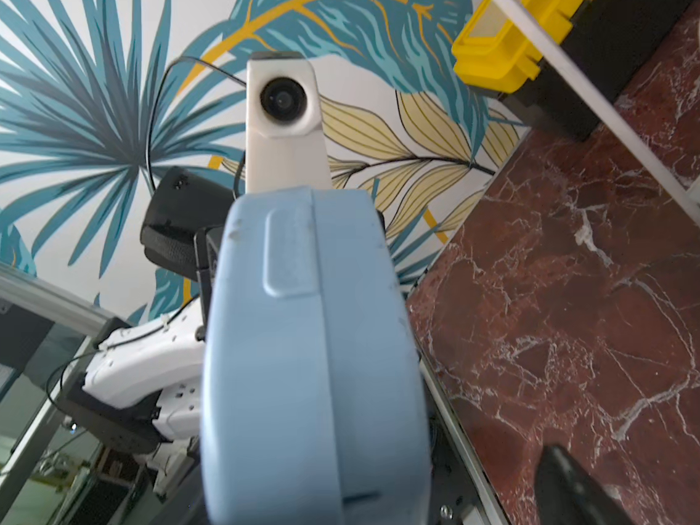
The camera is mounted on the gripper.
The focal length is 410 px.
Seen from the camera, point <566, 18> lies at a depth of 43 cm.
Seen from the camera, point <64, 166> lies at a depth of 63 cm.
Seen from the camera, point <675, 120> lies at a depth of 42 cm.
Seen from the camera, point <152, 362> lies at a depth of 41 cm.
